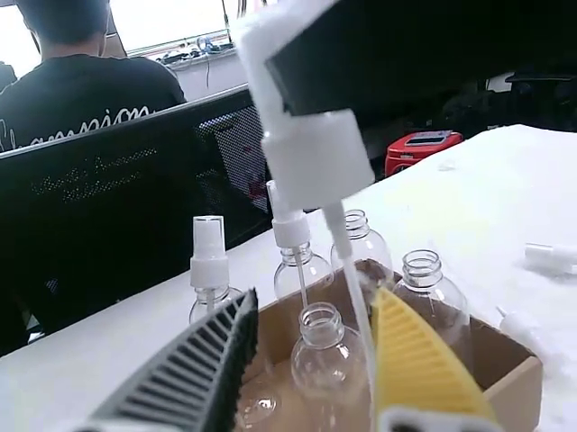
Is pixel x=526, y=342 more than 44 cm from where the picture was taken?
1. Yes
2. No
2
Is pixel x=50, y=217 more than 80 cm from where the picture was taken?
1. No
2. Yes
1
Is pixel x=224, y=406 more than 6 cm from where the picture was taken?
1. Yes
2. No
1
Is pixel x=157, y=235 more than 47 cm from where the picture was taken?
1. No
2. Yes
2
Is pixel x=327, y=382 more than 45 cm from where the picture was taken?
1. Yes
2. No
2
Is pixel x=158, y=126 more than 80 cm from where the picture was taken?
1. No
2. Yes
1
